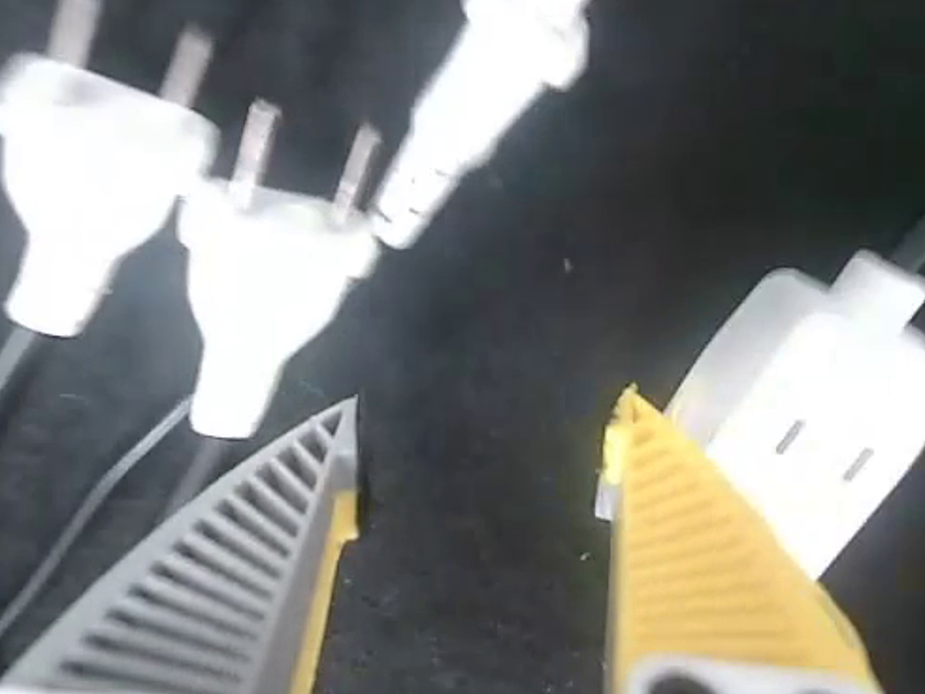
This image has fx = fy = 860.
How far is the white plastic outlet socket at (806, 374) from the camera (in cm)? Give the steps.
Real span ≈ 3.7 cm
Endpoints: (732, 313), (911, 462)
Span in the image = √((911 - 732)² + (462 - 313)²) = 233 px
Distance from the camera = focal length · real span / span in the image = 860 · 3.7 / 233 = 13.7 cm
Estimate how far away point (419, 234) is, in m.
0.12
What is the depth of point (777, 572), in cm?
9.1
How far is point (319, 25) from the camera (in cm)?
11.3
